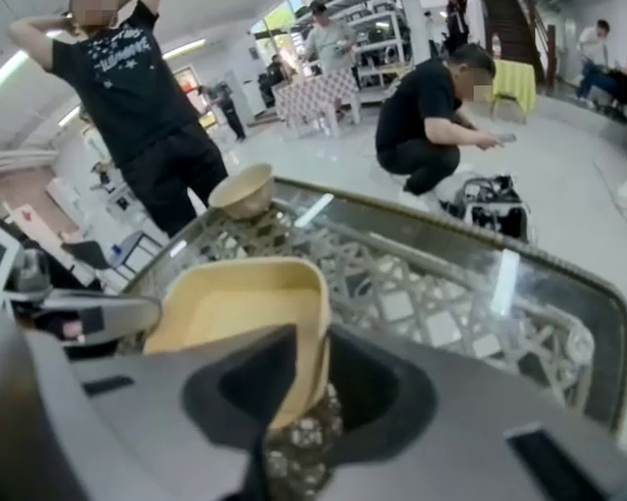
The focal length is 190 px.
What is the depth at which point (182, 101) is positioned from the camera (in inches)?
18.27

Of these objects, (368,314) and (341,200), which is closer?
(368,314)

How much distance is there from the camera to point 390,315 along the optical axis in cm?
15.0

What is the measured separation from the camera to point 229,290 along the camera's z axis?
6.46 inches

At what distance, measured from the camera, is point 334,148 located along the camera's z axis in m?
1.904

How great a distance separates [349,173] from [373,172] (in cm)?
20.7

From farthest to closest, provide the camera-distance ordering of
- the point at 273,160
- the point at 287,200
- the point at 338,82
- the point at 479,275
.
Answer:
the point at 273,160 > the point at 338,82 > the point at 287,200 > the point at 479,275

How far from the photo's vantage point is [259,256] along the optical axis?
9.57 inches

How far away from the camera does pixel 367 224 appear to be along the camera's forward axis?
21.2cm

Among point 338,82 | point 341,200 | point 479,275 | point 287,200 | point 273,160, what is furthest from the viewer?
point 273,160

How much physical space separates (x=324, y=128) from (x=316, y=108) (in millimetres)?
648

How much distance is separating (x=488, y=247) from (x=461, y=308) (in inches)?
2.66

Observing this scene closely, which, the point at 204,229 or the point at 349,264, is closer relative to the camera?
the point at 349,264

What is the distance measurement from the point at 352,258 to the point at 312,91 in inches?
90.38

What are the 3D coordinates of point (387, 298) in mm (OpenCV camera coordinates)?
(65, 43, 159)

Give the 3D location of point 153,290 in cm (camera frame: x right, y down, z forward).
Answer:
(-27.4, 7.5, 26.7)

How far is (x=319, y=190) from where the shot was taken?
278 mm

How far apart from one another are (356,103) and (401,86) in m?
1.853

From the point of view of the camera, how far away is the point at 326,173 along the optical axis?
1.640 m

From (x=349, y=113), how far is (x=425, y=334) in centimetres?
332.0

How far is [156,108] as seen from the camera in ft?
1.318

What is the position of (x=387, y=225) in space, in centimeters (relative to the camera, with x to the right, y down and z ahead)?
(8.3, -2.7, 20.1)

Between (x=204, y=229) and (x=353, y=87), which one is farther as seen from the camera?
(x=353, y=87)
